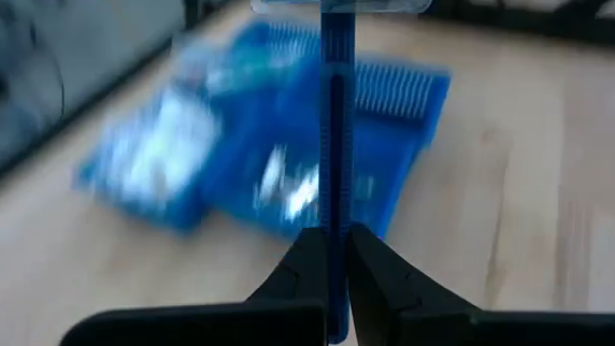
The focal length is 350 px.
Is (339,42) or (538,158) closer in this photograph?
(339,42)

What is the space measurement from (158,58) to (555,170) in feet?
1.705

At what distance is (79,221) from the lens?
334 millimetres

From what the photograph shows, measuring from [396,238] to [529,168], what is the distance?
6.27 inches

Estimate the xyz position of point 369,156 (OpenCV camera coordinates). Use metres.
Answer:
(0.058, -0.016, 0.331)

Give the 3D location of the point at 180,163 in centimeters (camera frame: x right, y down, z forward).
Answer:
(-10.7, -0.8, 29.2)

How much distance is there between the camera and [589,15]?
17.80 inches

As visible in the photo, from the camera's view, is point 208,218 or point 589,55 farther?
point 589,55

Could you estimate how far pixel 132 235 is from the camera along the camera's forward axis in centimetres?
32.0

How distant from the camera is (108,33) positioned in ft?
7.101

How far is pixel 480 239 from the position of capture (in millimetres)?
298

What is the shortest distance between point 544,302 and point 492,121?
20.1 centimetres

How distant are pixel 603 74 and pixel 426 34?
222mm

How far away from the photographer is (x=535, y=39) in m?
0.484

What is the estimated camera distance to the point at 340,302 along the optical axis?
9.3 centimetres

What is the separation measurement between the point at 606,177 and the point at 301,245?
0.375 metres

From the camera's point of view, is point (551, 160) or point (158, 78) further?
point (158, 78)

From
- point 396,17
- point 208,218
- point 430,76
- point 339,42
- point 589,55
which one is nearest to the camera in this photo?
point 339,42

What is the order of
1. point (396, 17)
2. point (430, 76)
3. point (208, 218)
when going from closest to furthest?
point (208, 218), point (430, 76), point (396, 17)

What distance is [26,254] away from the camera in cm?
31.4

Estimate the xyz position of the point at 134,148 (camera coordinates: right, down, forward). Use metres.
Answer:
(-0.149, -0.021, 0.299)

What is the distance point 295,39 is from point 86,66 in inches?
78.96

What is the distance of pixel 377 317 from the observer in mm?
68
